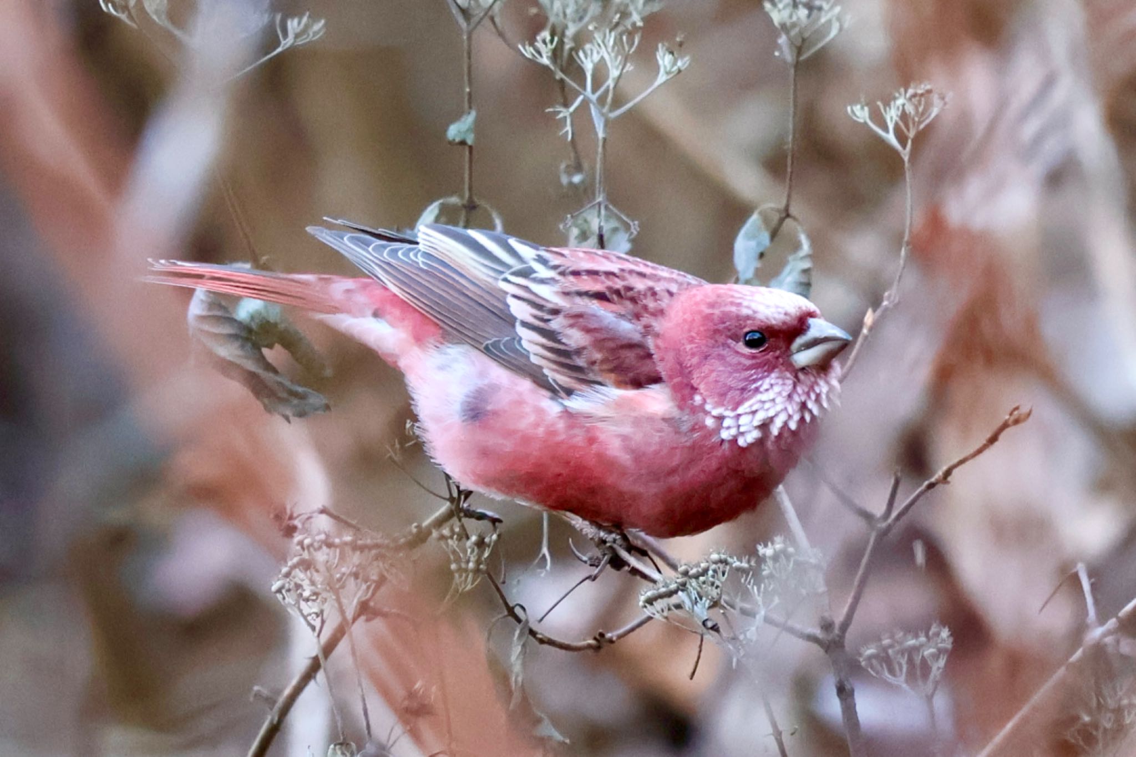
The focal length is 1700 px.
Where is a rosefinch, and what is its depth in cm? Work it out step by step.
Position in the image: (577, 371)
Opposite edges: (157, 263), (810, 433)
Size in pixels = √((810 − 157)² + (433 − 263)²) = 675 px
Physical size ≈ 14.4 cm
Depth = focal length × physical size ÷ size in pixels = 1700 × 14.4 ÷ 675 = 36.3 cm
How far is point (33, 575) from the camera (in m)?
0.445
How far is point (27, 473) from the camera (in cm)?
44.9
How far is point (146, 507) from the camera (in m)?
0.451
